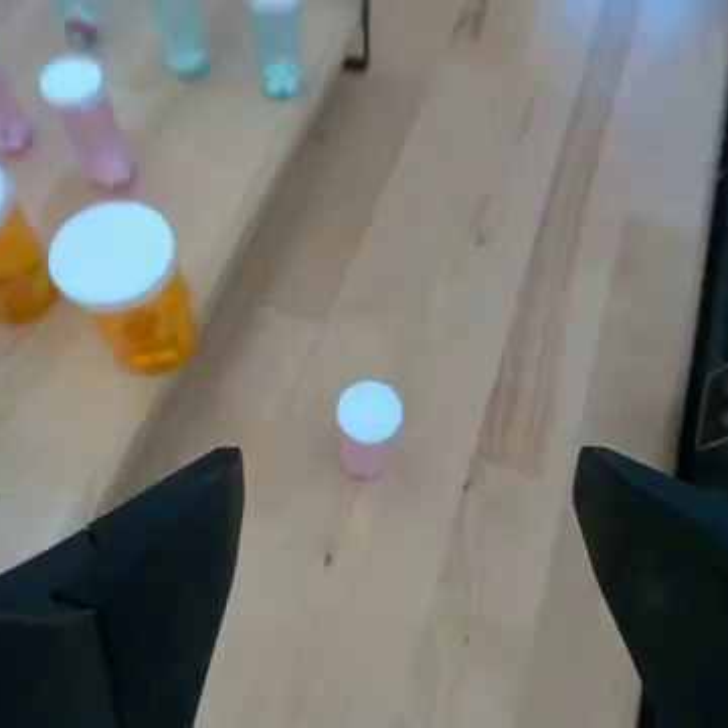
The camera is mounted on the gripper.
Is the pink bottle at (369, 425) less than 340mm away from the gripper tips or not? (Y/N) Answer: Y.
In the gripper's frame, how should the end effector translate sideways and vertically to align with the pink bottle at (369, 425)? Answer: Left by 1mm, then down by 55mm.
